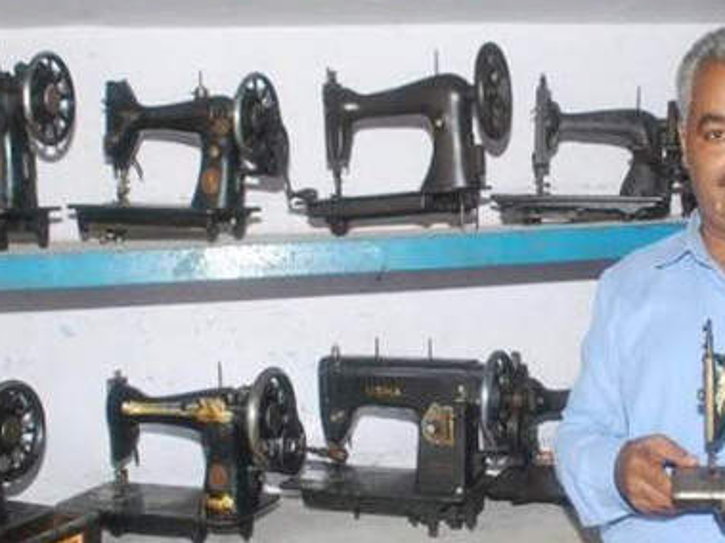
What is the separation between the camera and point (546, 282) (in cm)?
272

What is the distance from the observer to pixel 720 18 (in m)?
2.52

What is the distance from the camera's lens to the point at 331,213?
2285 mm

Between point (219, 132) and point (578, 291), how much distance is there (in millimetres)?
1035

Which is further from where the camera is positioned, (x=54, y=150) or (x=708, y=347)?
(x=54, y=150)

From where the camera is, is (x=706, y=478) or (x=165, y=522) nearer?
(x=706, y=478)

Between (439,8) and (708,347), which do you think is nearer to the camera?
(708,347)

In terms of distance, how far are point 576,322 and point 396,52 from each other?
830 millimetres

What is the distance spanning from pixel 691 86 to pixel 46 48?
154cm

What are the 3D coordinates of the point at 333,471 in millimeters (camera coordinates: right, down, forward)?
(-56, 450, 2457)

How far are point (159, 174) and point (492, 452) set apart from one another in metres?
1.02

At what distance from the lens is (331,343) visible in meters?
2.67

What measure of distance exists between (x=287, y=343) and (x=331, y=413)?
298 mm

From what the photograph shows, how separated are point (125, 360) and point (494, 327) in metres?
0.90

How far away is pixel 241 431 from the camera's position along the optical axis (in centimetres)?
227

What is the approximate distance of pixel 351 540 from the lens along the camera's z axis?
226 centimetres

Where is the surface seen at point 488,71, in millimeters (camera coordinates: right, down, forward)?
(282, -442, 2315)

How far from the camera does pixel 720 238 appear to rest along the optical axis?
1.79 meters

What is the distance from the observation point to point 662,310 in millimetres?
1794

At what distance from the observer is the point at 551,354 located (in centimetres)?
273

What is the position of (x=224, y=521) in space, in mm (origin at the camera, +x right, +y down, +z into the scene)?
(-272, 510, 2265)
